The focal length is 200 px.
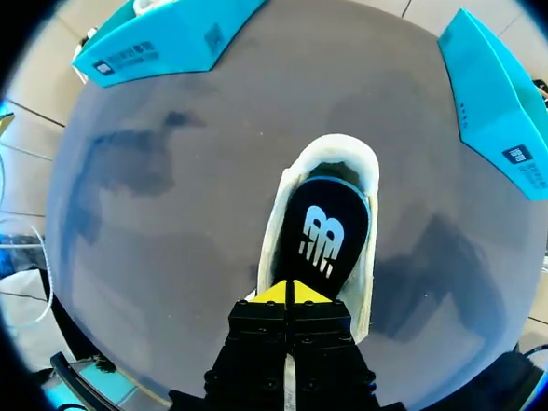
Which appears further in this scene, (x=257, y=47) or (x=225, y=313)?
(x=257, y=47)

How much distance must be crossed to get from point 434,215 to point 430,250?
46 millimetres

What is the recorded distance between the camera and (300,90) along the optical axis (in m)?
0.222

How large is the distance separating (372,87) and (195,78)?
0.864 feet

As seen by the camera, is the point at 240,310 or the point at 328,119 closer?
the point at 240,310

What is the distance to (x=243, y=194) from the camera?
0.219m

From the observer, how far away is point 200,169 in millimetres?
227

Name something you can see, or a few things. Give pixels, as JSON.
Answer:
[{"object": "box", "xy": [500, 106]}]

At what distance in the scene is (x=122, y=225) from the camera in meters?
0.237

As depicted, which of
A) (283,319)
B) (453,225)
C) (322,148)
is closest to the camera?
(283,319)

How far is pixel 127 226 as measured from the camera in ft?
0.772

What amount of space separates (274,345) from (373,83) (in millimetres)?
307

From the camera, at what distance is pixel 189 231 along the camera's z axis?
0.730ft

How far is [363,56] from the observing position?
0.715 ft

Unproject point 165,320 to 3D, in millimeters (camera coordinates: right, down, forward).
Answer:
(-163, 164, 219)

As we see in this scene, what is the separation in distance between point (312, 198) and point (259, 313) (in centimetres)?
7.1

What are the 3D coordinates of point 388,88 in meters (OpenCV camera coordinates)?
(0.160, -0.172, 0.210)

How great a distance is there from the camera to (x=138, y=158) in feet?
0.792
